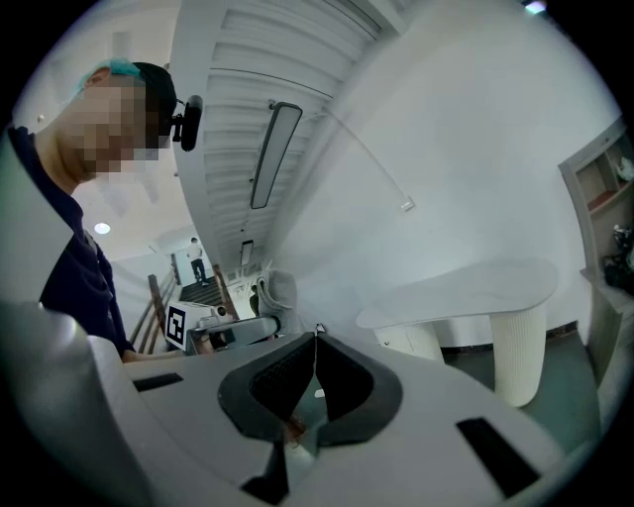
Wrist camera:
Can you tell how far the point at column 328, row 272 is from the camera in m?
1.69 m

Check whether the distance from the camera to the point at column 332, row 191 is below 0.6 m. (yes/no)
No

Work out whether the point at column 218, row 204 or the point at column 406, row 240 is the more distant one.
The point at column 218, row 204

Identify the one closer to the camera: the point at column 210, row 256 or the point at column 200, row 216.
The point at column 200, row 216

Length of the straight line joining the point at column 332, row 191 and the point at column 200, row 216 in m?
1.36 m

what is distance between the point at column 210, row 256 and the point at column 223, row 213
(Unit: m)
0.76 m

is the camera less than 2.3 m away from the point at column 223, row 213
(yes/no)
Yes

